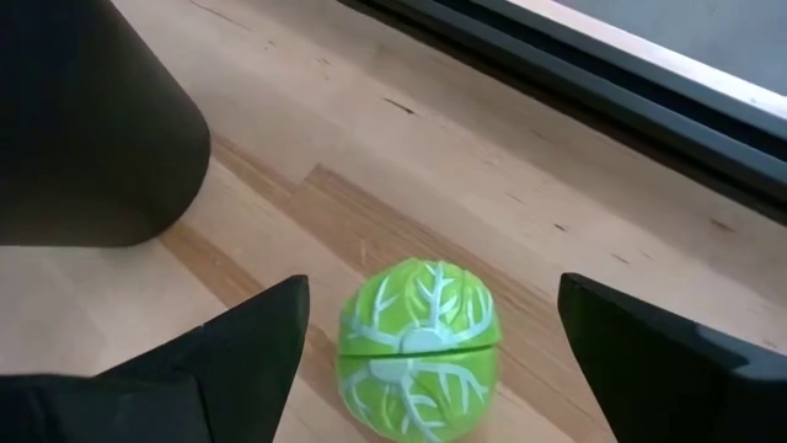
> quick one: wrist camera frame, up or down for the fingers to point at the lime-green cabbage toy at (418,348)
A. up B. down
B.
